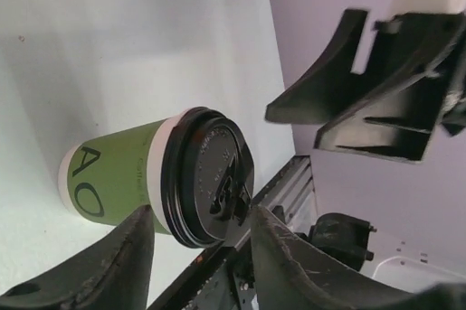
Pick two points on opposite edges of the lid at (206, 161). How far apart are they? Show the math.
Actual size ≈ 8.5 cm
Opposite edges: (203, 107), (212, 245)
Apparent size = √((212 − 203)² + (245 − 107)²) = 138 px
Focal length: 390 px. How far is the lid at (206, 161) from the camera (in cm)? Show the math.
Distance from the camera = focal length × actual size / apparent size = 390 × 8.5 / 138 = 24.0 cm
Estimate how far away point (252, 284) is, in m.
0.52
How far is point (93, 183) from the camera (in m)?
0.26
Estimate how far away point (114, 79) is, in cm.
34.3
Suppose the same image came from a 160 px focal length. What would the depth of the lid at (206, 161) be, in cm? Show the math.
Distance from the camera = focal length × actual size / apparent size = 160 × 8.5 / 138 = 9.9 cm
